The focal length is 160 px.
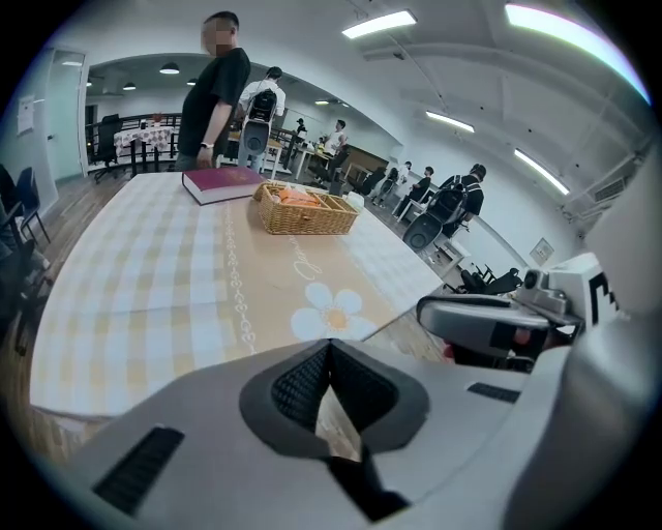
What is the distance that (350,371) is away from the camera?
8.0cm

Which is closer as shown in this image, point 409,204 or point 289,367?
point 289,367

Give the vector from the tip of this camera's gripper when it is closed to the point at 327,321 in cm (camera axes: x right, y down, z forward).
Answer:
(-1.4, 5.0, 16.5)

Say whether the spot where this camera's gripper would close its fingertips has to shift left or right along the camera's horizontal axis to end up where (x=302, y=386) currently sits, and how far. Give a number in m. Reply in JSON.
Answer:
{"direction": "left", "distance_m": 0.023}

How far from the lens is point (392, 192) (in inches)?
172.95

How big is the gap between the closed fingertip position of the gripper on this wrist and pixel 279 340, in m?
0.149

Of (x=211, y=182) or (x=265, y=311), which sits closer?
(x=265, y=311)

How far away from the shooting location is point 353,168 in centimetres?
453.2

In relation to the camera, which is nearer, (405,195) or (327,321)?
(327,321)

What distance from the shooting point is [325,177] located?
3.048 metres

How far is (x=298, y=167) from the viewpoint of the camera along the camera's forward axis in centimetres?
329.2

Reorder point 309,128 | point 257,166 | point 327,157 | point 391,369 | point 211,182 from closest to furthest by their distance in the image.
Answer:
1. point 391,369
2. point 211,182
3. point 257,166
4. point 327,157
5. point 309,128

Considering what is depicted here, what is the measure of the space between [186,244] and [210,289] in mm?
132

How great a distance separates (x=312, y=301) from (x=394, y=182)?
478.0cm

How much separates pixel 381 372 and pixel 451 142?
5.985 meters

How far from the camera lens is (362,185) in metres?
3.660

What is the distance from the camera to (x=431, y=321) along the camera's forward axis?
10.6 centimetres

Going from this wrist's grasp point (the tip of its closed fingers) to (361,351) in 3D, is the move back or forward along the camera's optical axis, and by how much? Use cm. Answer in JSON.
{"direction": "back", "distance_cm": 2.2}

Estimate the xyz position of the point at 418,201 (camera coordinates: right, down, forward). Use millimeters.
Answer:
(2353, -1713, 3707)

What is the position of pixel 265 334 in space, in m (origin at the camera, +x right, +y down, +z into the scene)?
(-0.098, 0.105, 0.213)

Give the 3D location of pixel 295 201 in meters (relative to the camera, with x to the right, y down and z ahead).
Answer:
(-0.094, -0.170, 0.394)

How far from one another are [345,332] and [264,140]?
2386 millimetres

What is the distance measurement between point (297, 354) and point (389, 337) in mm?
1424

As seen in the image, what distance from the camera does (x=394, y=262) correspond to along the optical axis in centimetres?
56.5

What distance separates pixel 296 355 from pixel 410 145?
6.258 meters

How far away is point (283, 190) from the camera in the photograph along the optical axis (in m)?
0.387

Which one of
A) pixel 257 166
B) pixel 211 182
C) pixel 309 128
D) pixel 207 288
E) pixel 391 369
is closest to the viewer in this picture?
pixel 391 369
